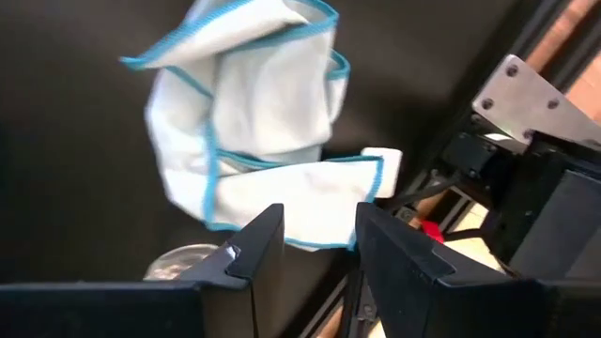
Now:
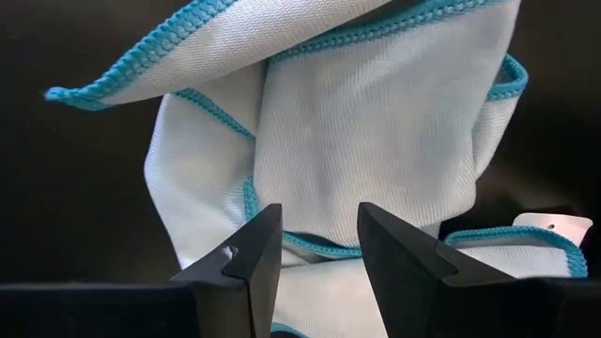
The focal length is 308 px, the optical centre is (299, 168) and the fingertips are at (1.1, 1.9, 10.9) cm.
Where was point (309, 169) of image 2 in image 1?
[243, 115]
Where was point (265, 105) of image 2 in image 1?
[219, 79]
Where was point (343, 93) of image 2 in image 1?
[259, 73]
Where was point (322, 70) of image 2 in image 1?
[248, 61]
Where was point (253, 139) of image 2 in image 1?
[211, 97]
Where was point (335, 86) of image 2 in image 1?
[255, 69]
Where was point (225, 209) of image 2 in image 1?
[195, 139]
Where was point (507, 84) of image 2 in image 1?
[339, 71]
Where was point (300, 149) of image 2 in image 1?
[238, 104]
